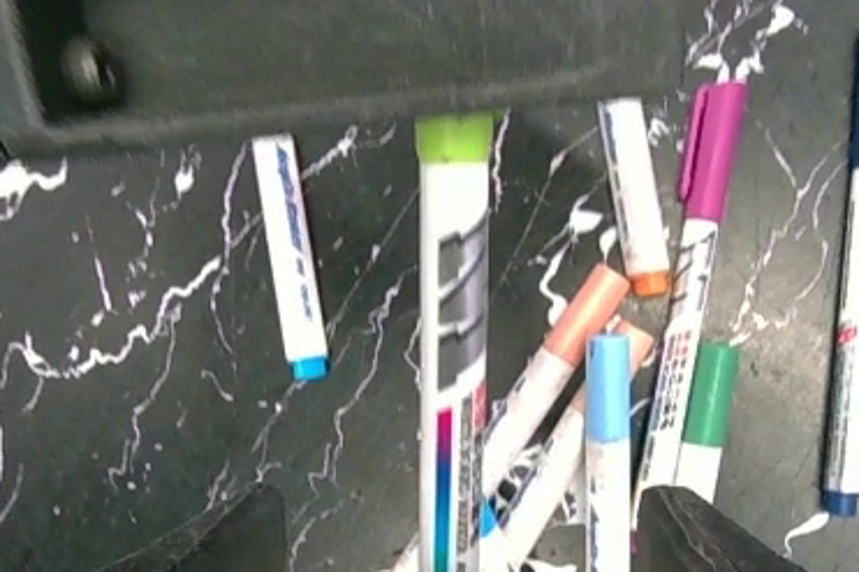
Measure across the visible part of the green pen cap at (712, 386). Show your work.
True size ≈ 3.0 cm
Opposite edges: (703, 446), (720, 343)
Size in pixels = √((720 − 703)² + (446 − 343)²) = 104 px
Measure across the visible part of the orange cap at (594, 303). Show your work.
True size ≈ 2.9 cm
Opposite edges: (560, 354), (615, 272)
Size in pixels = √((615 − 560)² + (354 − 272)²) = 99 px
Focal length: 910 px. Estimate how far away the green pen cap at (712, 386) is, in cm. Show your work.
Distance from the camera = focal length × true size ÷ size in pixels = 910 × 3.0 ÷ 104 = 26.2 cm
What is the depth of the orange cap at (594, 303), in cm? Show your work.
Distance from the camera = focal length × true size ÷ size in pixels = 910 × 2.9 ÷ 99 = 26.7 cm
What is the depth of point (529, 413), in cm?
27.4
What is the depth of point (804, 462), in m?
0.272
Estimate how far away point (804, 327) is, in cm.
26.9
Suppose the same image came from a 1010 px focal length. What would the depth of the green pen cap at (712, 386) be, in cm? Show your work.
Distance from the camera = focal length × true size ÷ size in pixels = 1010 × 3.0 ÷ 104 = 29.1 cm
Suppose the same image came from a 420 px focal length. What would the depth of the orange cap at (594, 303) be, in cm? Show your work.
Distance from the camera = focal length × true size ÷ size in pixels = 420 × 2.9 ÷ 99 = 12.3 cm
